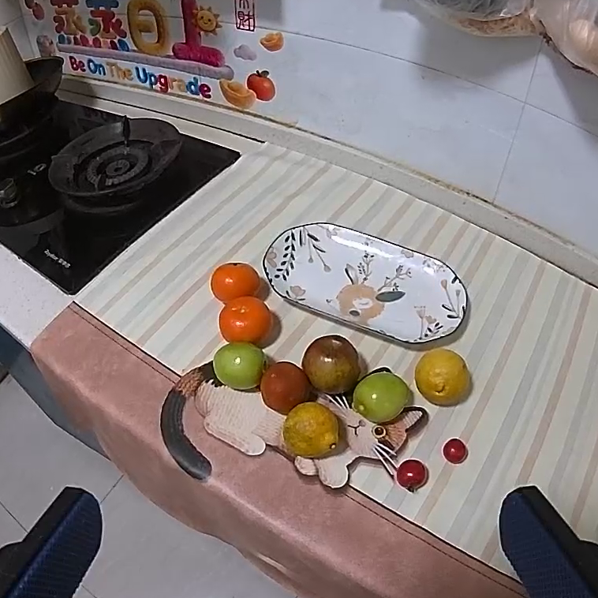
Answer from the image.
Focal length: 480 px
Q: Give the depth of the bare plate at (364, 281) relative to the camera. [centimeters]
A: 65.3
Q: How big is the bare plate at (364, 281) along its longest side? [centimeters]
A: 28.4
